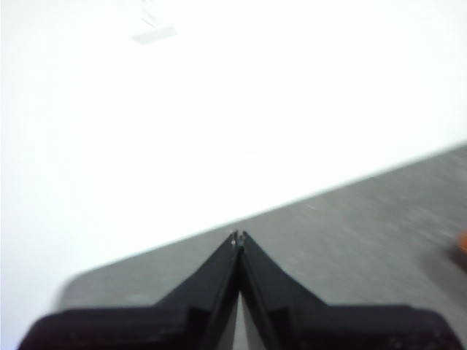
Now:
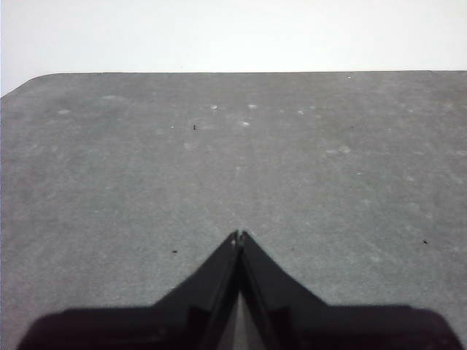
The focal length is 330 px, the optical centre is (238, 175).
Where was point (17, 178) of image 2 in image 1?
out of view
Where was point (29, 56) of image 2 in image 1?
[48, 270]
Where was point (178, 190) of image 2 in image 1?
out of view
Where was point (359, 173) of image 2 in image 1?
hidden
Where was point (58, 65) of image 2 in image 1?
[74, 267]
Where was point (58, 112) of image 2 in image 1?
hidden
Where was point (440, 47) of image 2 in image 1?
[368, 156]
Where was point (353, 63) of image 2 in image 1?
[306, 187]
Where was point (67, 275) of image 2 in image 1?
out of view
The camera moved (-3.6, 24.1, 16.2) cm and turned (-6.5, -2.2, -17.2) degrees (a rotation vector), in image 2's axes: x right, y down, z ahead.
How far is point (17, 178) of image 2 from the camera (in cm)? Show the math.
Same point in image 1: out of view, so can't triangulate
Depth by eye: about 37.5 cm
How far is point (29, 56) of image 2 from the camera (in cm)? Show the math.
Same point in image 1: (48, 270)
Lens distortion: small
With the camera's turn undone = (48, 270) rotated by (6.5, 2.2, 17.2) degrees = (54, 174)
Disparity in y = 174 - 56 = 118 px
Pixels from centre = 174 - 175 = -1 px
Depth = (focal length * move down - pixels from centre * move ahead) / disparity = (330 * 24.1 - (-1) * 16.2) / 118 = (7953 - (-16.2)) / 118 = 7969.2 / 118 = 67.5 cm
